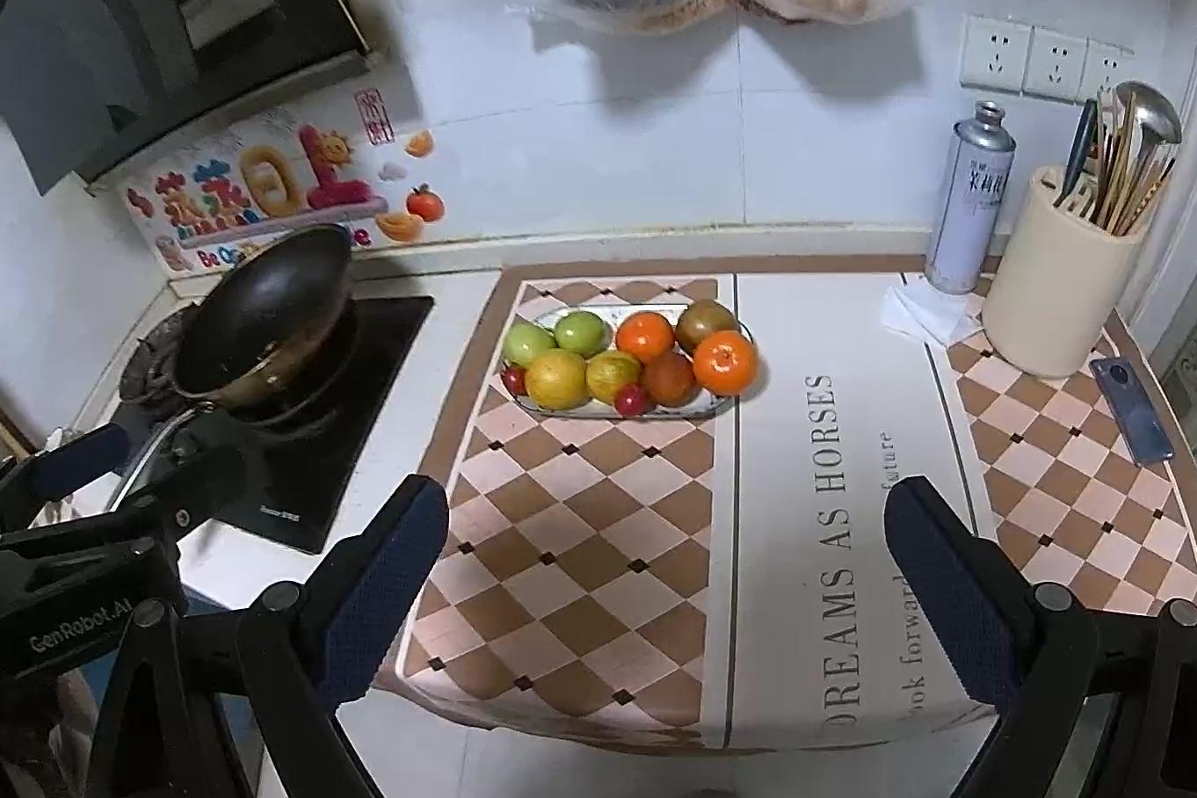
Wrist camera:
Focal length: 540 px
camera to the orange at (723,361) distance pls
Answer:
Roughly 50.0 cm
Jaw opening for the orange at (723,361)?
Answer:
Roughly 6.1 cm
